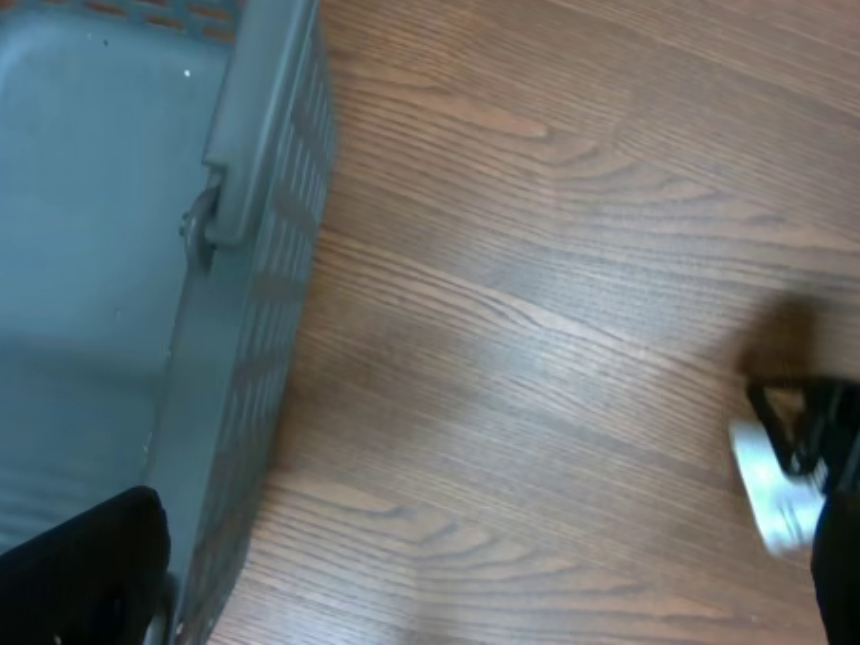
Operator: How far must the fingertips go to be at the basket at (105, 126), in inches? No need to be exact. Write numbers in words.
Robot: Seventeen inches.
